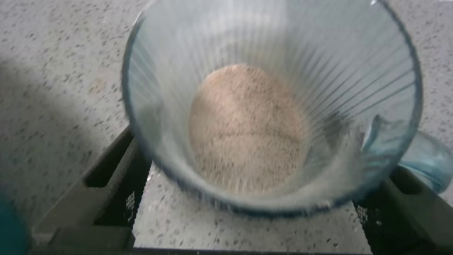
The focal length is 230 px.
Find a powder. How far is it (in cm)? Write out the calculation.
Position in the image: (245, 130)
Endpoints: (245, 65), (245, 193)
Size in the image = 193 - 65 = 128 px
Actual size ≈ 9.4 cm
Distance = focal length * actual size / size in the image = 230 * 9.4 / 128 = 16.9 cm
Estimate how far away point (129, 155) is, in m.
0.09
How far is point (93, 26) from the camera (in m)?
0.20
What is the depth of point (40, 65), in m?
0.19
